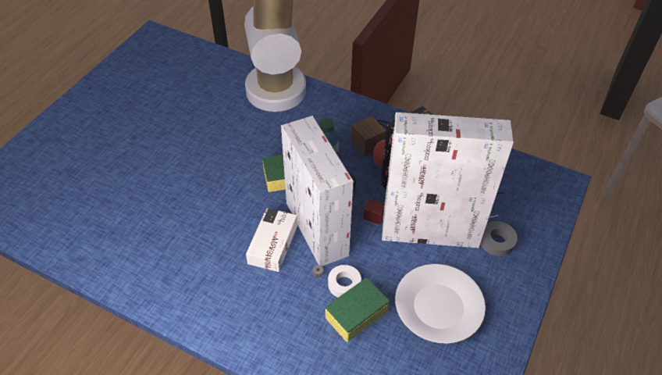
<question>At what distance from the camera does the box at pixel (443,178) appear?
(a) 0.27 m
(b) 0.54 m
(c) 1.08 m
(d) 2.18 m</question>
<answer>c</answer>
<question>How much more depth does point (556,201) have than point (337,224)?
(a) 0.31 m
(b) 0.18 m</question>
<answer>b</answer>
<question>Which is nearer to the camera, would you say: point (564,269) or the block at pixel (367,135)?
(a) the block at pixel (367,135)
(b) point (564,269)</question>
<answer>a</answer>
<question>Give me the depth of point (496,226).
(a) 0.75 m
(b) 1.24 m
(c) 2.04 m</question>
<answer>b</answer>
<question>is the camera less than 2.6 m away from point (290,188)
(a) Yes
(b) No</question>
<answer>a</answer>
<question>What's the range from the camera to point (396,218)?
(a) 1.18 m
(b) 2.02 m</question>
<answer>a</answer>
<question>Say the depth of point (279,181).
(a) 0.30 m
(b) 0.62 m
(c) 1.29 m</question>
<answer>c</answer>
